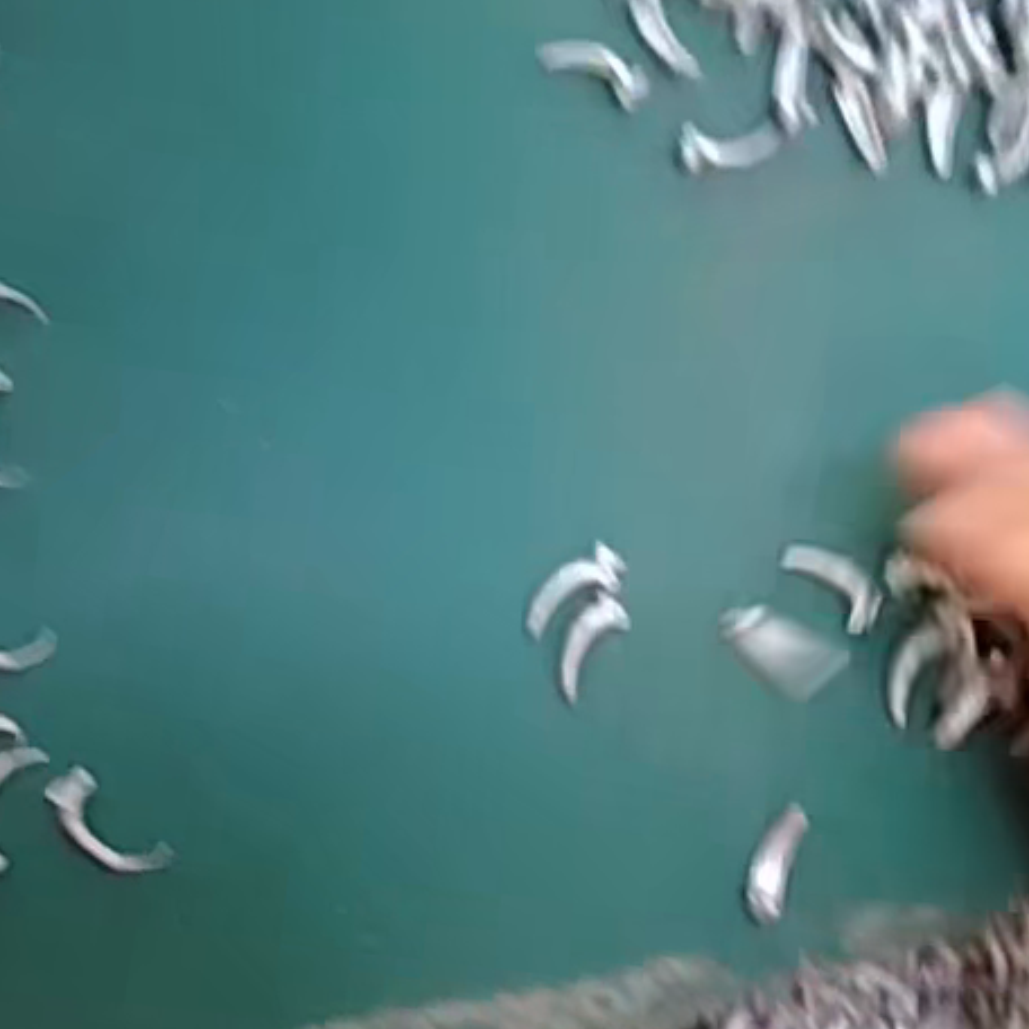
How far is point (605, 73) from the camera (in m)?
0.255
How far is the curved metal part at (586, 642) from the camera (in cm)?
24.8
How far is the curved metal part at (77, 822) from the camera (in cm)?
23.8
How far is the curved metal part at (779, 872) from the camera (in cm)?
25.1
